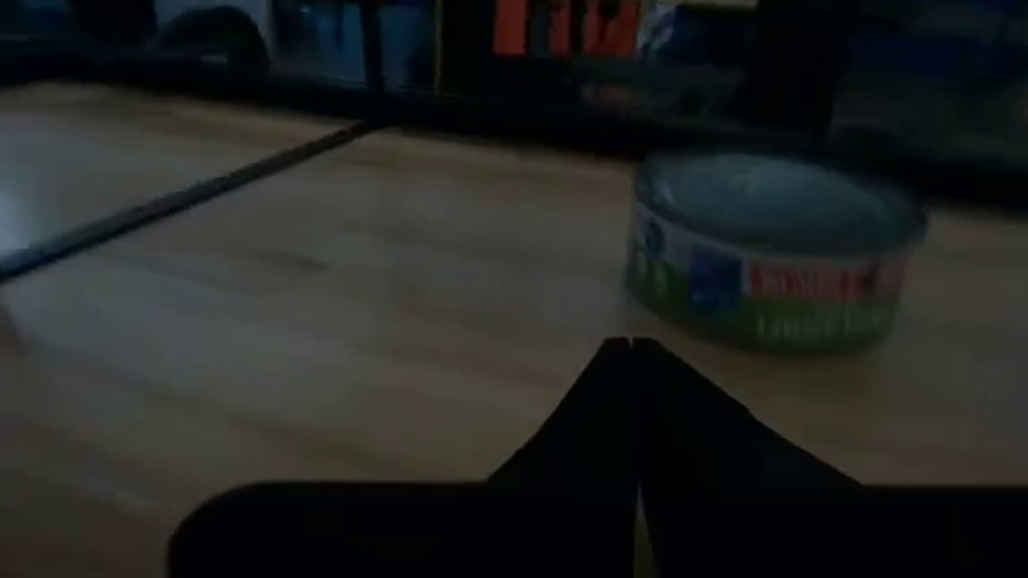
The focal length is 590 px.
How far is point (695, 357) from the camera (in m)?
0.152
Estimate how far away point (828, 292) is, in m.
0.145
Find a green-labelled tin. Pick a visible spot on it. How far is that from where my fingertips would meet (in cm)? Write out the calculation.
Where the fingertips would meet: pixel (635, 358), depth ≈ 10.9 cm
Green-labelled tin: pixel (774, 240), depth ≈ 14.1 cm
Ahead = object depth − fingertip depth = 14.1 − 10.9 = 3.2 cm
Right of the fingertips ≈ 3.7 cm
Down from the fingertips ≈ -2.3 cm
Straight-line distance = √(ahead² + right² + down²) = √(3.2² + 3.7² + (-2.3)²) = 5.4 cm
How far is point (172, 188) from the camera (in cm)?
24.5
